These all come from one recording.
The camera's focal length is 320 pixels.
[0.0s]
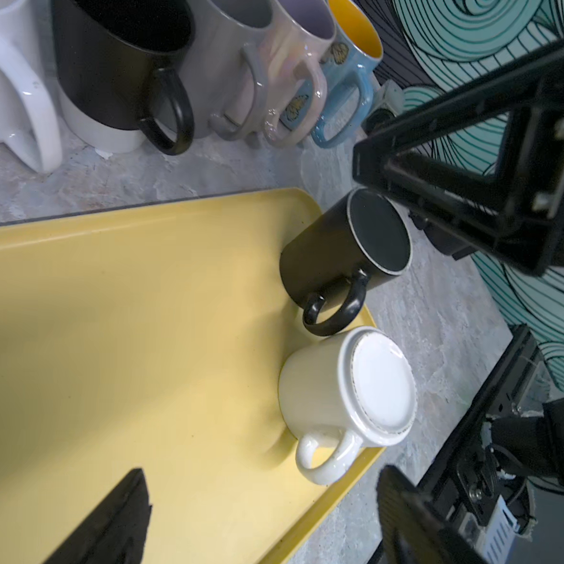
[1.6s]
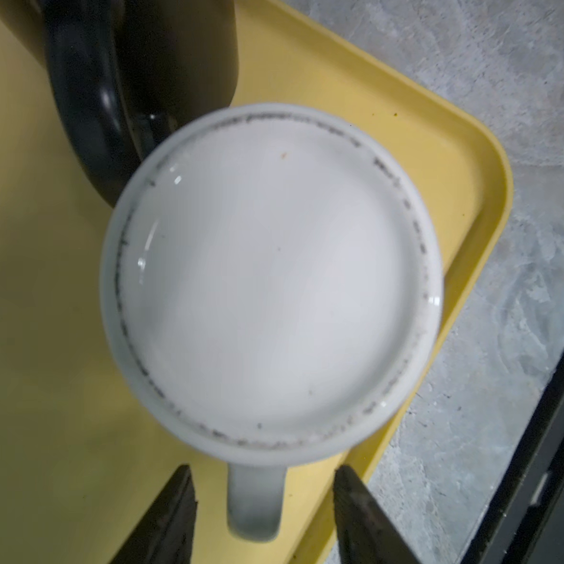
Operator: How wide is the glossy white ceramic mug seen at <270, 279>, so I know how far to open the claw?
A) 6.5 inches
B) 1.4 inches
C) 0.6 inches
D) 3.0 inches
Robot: D) 3.0 inches
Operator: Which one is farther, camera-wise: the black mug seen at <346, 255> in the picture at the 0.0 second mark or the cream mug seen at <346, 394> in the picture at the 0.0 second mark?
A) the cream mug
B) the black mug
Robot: B) the black mug
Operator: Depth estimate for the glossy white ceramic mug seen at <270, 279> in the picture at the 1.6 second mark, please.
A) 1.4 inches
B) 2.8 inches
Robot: B) 2.8 inches
